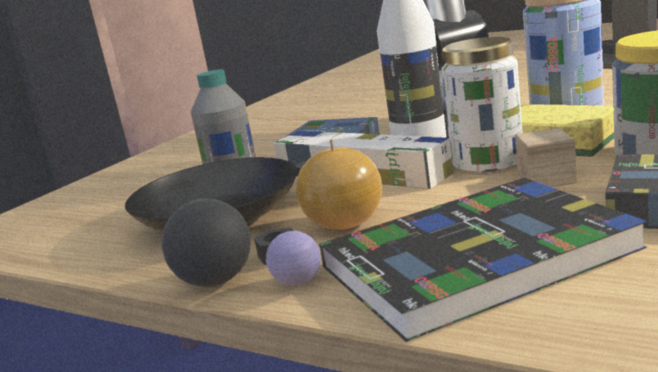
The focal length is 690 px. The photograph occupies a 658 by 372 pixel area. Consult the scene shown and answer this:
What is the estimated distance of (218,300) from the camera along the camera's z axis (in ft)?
1.653

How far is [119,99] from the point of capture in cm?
179.2

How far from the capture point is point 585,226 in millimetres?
474

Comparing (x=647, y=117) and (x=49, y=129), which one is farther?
(x=49, y=129)

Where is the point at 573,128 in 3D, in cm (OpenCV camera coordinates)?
(23.6, -5.5, 66.3)

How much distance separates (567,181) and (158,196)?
0.392 meters

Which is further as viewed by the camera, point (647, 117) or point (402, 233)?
point (647, 117)

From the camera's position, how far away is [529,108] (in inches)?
29.33

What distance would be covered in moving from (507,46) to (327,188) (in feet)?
0.725

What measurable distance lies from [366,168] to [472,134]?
13.6 cm

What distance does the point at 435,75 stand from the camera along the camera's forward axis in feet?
2.382

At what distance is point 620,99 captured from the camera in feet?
1.999

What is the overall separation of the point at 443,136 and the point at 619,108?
0.192 metres

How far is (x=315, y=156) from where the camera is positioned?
0.580 metres

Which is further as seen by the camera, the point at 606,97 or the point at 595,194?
the point at 606,97

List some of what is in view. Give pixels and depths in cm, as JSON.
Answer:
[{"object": "bowl", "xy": [215, 184], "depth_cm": 72.2}, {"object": "box", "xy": [385, 152], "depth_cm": 66.7}, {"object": "jar", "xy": [564, 46], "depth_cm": 72.5}, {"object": "book", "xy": [476, 253], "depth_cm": 46.2}]

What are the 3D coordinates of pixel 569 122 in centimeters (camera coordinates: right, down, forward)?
(23.5, -6.2, 67.3)

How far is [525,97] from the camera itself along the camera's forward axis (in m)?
0.920
